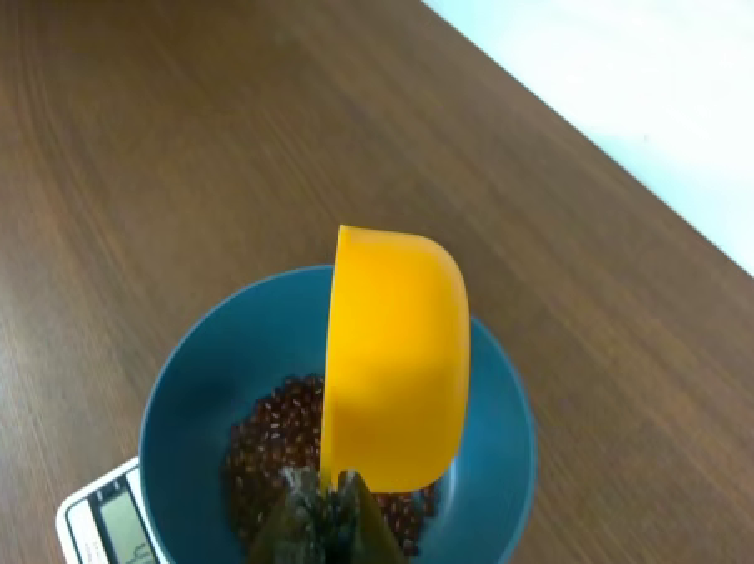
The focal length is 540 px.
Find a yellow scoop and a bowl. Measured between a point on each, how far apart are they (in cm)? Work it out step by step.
Yellow scoop: at (398, 330), depth ≈ 10.8 cm
Bowl: at (255, 343), depth ≈ 29.0 cm
Offset in the image plane ≈ 5.7 cm
Depth offset = 29.0 - 10.8 = 18.2 cm
Straight-line distance = sqrt(offset in the image plane^2 + depth offset^2) = sqrt(5.7^2 + 18.2^2) = 19.1 cm
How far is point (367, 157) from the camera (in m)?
0.463
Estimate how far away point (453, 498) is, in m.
0.268
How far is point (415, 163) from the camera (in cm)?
45.8
